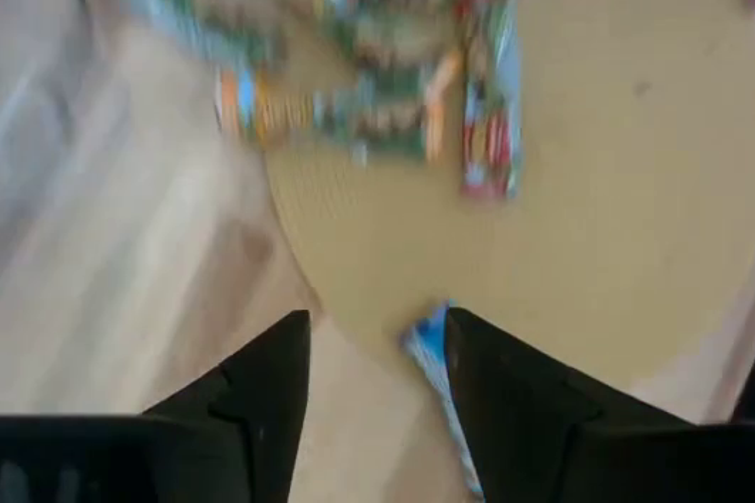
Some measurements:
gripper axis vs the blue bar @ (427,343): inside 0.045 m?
No.
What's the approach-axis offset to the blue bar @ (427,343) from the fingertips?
Around 0.15 m.
